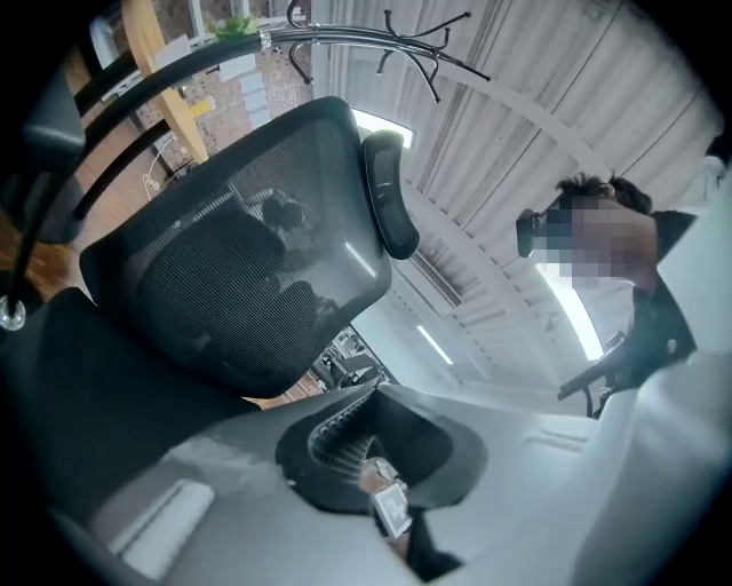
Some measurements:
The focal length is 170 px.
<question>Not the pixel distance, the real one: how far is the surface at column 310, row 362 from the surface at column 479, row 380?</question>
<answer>About 397.5 centimeters</answer>
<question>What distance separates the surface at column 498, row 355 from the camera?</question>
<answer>About 262.1 centimeters</answer>
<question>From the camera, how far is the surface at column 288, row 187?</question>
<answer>About 22.1 centimeters</answer>
